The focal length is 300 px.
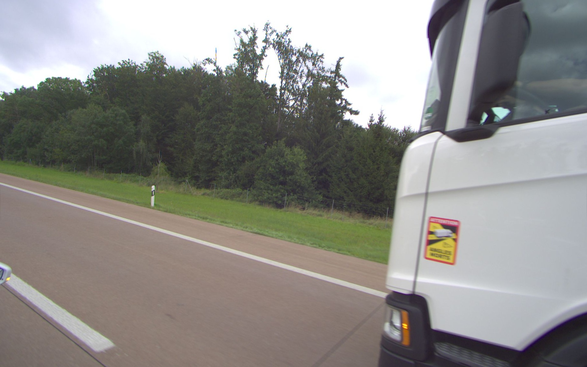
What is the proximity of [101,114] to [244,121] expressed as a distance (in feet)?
109

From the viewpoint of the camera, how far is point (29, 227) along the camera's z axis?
672 cm

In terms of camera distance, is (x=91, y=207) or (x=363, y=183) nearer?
(x=91, y=207)

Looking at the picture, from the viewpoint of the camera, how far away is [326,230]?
18981 millimetres

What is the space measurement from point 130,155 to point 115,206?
55.5 metres

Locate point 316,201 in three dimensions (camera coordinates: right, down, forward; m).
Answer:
(2.78, 1.15, 38.35)

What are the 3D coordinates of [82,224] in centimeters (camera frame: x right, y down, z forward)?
(-552, 80, 782)

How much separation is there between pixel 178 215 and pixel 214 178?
4339 centimetres

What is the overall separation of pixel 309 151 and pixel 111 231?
3791 cm

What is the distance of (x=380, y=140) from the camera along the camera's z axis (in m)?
37.4

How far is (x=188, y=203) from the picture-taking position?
24.7 metres

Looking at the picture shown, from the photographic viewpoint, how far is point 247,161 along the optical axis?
4531 cm

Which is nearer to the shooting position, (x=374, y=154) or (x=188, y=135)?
(x=374, y=154)

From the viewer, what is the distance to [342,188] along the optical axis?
37.6m

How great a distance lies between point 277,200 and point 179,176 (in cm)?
3242

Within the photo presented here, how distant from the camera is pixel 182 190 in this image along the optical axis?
4369cm

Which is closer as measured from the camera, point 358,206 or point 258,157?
point 358,206

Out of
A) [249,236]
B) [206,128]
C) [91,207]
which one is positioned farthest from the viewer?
[206,128]

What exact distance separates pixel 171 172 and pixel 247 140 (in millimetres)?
19727

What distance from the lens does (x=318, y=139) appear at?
44.7 meters

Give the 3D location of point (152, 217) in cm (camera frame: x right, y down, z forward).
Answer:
(-500, 88, 1057)

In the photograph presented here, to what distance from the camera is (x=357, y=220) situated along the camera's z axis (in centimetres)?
3136

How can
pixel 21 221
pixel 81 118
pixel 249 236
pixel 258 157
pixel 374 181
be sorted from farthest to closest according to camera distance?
1. pixel 81 118
2. pixel 258 157
3. pixel 374 181
4. pixel 249 236
5. pixel 21 221
